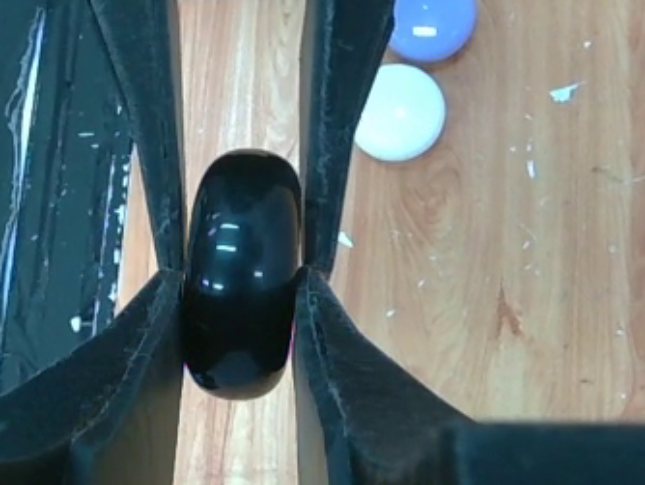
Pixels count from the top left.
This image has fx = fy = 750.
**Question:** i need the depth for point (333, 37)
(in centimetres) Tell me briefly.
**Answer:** Somewhere near 14.2 cm.

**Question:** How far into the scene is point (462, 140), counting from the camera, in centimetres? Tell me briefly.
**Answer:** 38.7 cm from the camera.

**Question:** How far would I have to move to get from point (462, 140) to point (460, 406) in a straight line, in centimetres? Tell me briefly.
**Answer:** About 13.3 cm apart.

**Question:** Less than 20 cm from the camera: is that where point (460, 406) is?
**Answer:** No.

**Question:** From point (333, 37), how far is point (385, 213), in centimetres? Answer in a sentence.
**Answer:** It comes to 24.9 cm.

